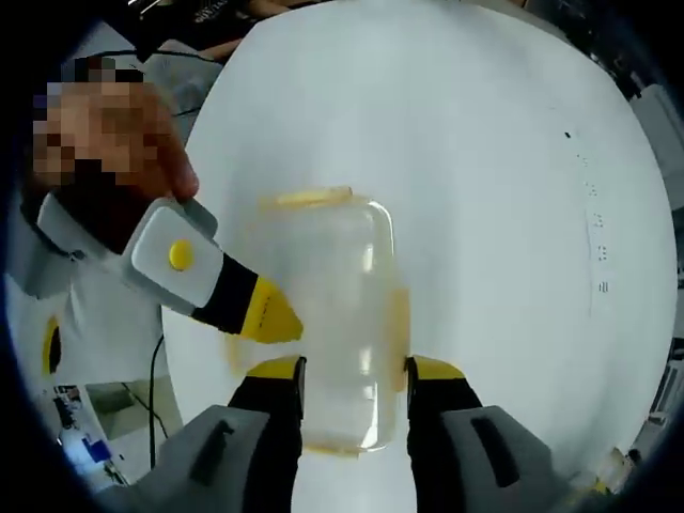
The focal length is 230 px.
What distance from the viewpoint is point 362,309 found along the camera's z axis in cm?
19.6

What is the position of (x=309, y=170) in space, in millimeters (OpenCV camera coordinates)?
(-43, -92, 219)

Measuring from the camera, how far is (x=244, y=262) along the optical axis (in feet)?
0.723

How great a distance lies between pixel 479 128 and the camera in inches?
7.63

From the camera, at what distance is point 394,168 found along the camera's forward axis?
204 millimetres

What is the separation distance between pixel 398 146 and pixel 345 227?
0.100 metres

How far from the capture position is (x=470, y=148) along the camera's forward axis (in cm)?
19.4

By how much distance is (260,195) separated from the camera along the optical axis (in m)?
0.226

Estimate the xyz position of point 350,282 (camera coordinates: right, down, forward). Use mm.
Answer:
(-1, 20, 200)

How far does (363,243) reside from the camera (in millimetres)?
202

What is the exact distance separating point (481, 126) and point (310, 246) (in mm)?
234

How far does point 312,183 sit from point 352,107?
0.108m

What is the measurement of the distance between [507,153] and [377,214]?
0.550ft

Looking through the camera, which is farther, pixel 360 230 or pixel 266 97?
pixel 266 97

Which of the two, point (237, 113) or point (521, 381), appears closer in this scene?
point (521, 381)

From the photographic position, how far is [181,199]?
0.066m

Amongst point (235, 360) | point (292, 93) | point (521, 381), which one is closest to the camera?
point (521, 381)

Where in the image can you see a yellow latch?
(398,321)
